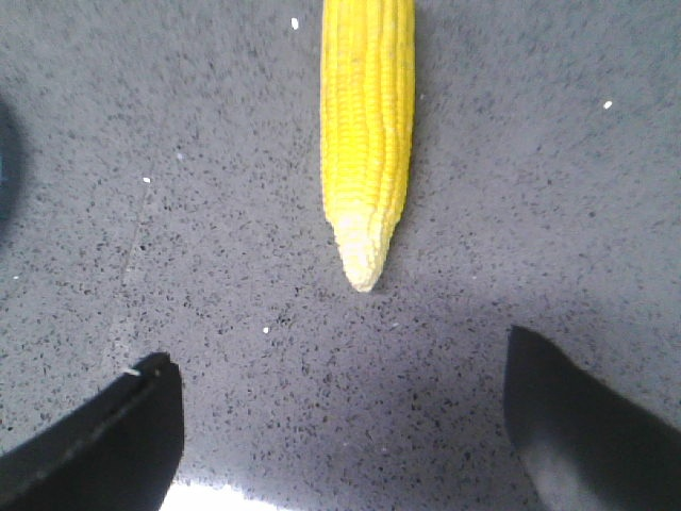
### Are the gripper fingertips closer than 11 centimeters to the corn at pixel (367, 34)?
no

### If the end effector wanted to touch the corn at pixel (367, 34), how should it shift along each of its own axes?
right: 1.1 centimeters, then up: 7.6 centimeters, then forward: 18.4 centimeters

